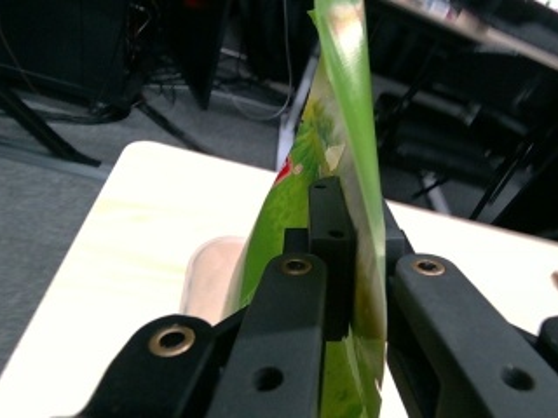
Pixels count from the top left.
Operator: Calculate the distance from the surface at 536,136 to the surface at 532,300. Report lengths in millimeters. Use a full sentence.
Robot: The surface at 532,300 lies at a distance from the surface at 536,136 of about 1061 mm.
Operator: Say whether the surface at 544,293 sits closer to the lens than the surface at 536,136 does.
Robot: Yes
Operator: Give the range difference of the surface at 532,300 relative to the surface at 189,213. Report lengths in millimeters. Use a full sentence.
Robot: The extra depth of the surface at 532,300 over the surface at 189,213 is 53 mm.
